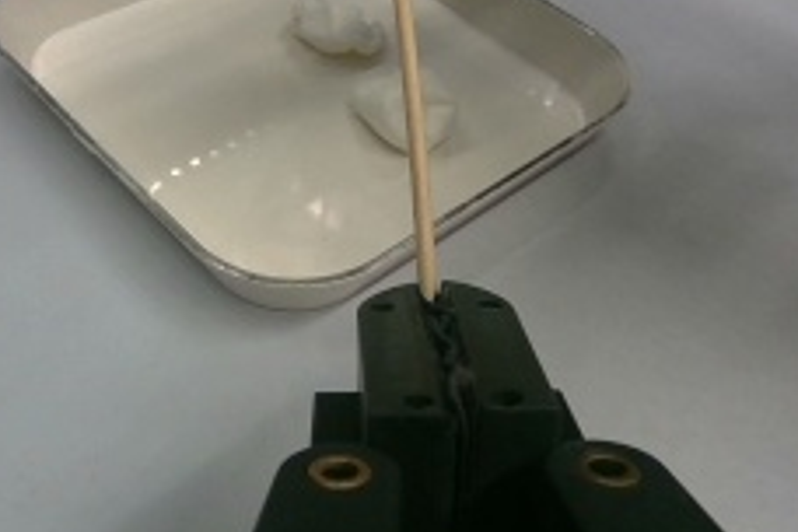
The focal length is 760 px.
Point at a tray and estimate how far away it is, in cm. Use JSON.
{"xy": [148, 40], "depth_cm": 24.2}
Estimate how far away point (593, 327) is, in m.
0.193
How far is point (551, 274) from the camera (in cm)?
20.2
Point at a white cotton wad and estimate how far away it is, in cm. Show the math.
Position in the image: (337, 29)
Endpoints: (295, 19), (369, 19)
Span in the image = 369 - 295 = 74 px
Real span ≈ 2.5 cm
Depth = focal length · real span / span in the image = 760 · 2.5 / 74 = 25.7 cm
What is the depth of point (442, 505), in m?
0.079
